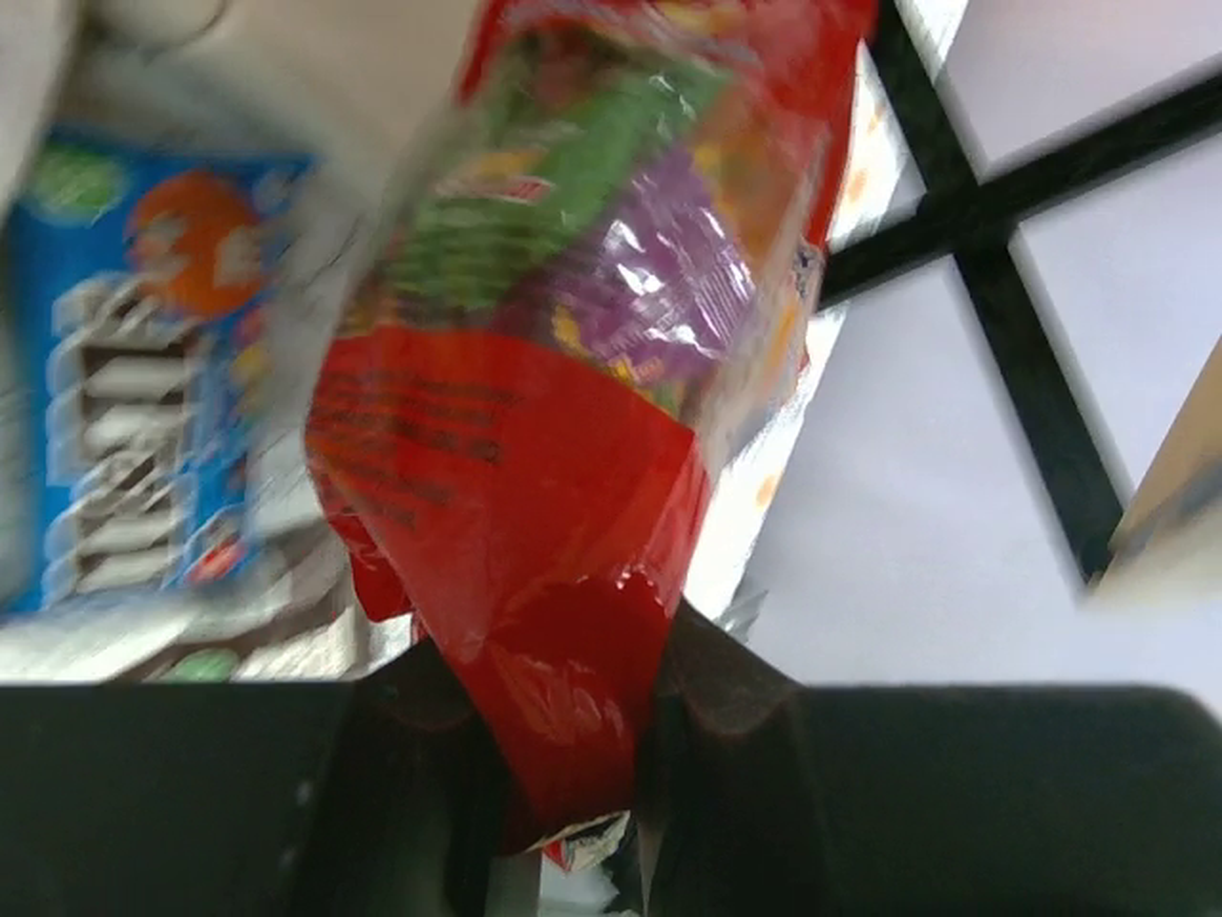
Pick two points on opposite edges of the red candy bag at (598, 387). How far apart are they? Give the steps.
Physical span ≈ 5.3 cm
Opposite edges: (352, 301), (732, 435)
Span in pixels = √((732 − 352)² + (435 − 301)²) = 403 px
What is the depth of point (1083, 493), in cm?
27.3
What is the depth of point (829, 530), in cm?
66.1
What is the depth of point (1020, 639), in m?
0.59
